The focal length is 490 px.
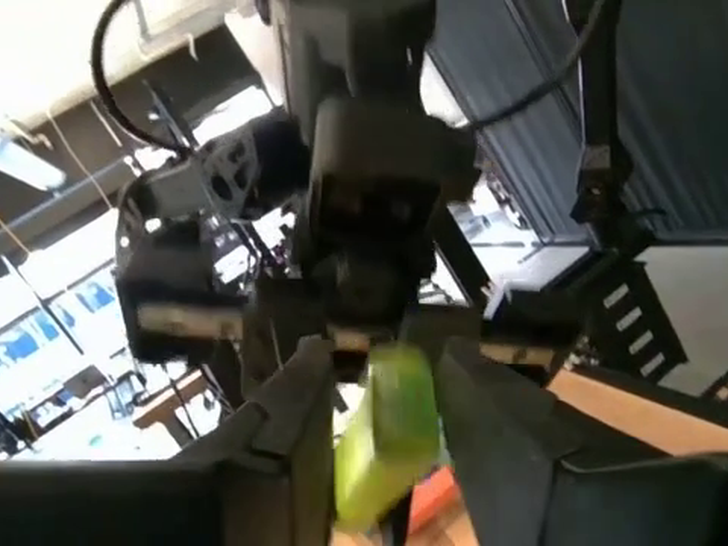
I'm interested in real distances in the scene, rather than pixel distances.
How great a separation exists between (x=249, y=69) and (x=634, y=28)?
3.102 m

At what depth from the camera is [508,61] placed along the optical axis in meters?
2.607

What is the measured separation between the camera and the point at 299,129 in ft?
0.820

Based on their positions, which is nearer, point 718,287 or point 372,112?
point 372,112

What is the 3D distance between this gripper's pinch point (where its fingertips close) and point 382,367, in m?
0.001

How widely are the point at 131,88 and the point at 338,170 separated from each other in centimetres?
438.5

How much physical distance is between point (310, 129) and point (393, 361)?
15.6cm

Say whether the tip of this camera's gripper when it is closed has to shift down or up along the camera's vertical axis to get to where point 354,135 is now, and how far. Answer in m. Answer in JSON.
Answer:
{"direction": "up", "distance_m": 0.067}

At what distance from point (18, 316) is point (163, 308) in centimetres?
424.4

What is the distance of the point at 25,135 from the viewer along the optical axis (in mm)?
3548

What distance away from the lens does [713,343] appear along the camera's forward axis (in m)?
1.710

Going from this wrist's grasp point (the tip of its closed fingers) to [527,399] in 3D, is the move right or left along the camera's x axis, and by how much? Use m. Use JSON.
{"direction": "right", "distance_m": 0.020}

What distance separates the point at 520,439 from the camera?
0.067m

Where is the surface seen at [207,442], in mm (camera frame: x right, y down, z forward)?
(-20, 21, 61)

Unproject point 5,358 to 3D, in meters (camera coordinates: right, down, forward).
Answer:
(-2.705, 0.646, 3.521)

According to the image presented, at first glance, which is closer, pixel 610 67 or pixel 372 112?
pixel 372 112

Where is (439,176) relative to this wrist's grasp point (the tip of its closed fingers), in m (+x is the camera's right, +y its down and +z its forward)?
(0.022, -0.054, 0.064)

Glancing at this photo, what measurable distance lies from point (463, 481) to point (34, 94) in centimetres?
432.2

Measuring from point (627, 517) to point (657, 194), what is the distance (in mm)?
2672

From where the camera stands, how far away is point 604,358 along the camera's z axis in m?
0.724

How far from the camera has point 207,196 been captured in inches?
13.26

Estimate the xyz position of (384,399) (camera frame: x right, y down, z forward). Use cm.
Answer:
(0.4, 2.7, 10.5)

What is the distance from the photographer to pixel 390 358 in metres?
0.111

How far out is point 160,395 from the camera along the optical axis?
190.1 centimetres

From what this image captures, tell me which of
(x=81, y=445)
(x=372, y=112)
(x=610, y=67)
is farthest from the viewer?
(x=81, y=445)

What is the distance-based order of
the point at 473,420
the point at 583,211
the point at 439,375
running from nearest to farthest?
the point at 473,420 < the point at 439,375 < the point at 583,211

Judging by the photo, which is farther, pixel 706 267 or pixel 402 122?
pixel 706 267
